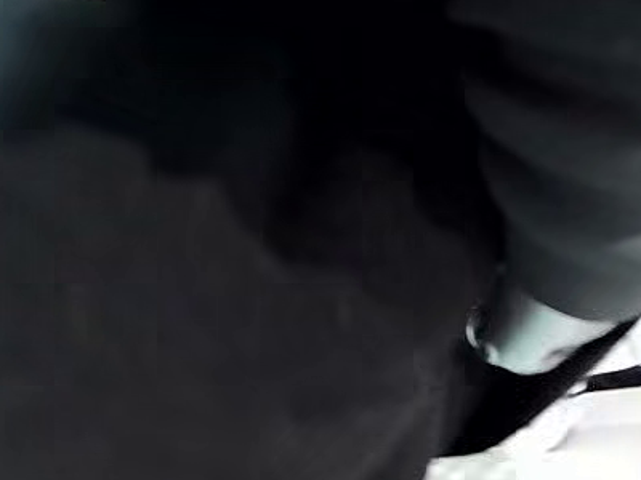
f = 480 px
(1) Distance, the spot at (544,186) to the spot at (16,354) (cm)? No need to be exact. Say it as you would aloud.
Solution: Eight centimetres
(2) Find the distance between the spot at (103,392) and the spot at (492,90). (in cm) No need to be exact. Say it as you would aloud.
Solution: Seven centimetres
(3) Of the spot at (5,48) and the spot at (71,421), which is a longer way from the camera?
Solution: The spot at (5,48)
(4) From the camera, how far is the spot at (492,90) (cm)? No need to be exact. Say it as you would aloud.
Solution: Seven centimetres
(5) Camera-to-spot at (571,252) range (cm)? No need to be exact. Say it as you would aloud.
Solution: Seven centimetres
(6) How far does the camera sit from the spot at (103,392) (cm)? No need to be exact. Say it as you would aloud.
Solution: Seven centimetres
